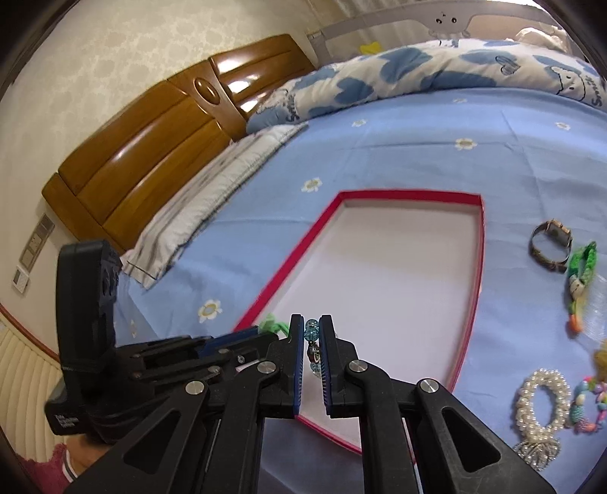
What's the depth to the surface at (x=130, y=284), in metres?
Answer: 0.521 metres
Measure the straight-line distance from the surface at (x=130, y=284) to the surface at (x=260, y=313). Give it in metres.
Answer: 0.522 metres
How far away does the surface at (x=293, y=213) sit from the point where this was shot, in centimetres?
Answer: 40.6 centimetres
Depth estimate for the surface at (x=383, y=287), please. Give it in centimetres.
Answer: 23.0 centimetres
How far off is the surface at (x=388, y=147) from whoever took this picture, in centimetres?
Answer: 42.4 centimetres
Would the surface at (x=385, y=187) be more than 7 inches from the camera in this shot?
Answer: yes
